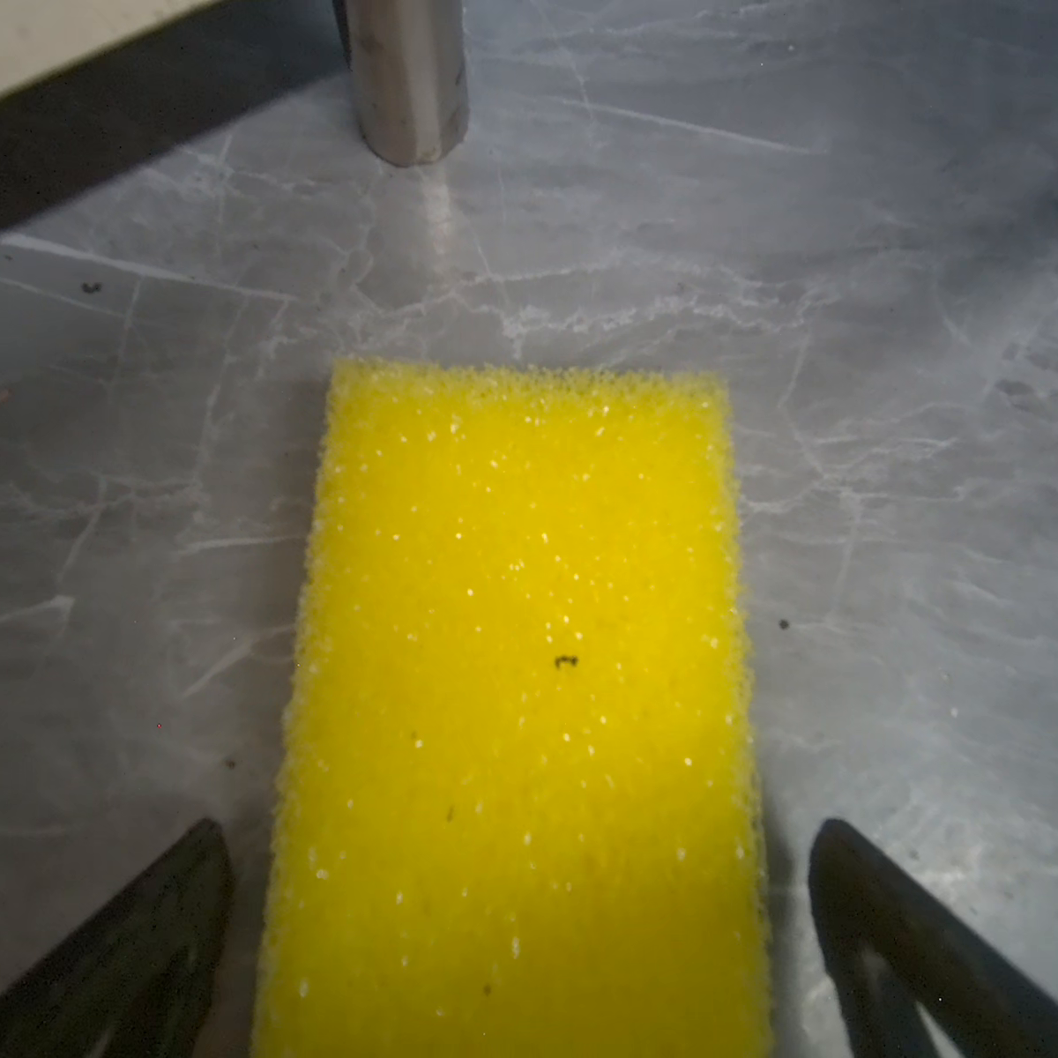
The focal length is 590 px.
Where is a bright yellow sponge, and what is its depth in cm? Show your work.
Pixel: (517, 883)
Opposite edges: (289, 710), (746, 710)
Size in the image = 746 - 289 = 457 px
Physical size ≈ 6.8 cm
Distance = focal length × physical size / size in the image = 590 × 6.8 / 457 = 8.8 cm
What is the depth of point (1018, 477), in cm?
12.3
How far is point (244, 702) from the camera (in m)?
0.106
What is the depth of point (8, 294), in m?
0.125
